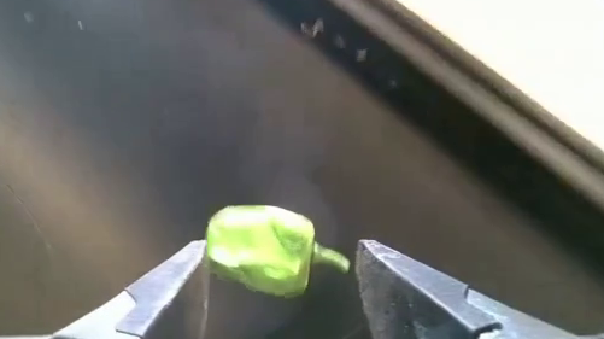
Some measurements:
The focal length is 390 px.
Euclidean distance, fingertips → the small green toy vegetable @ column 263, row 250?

About 1.0 cm straight-line.

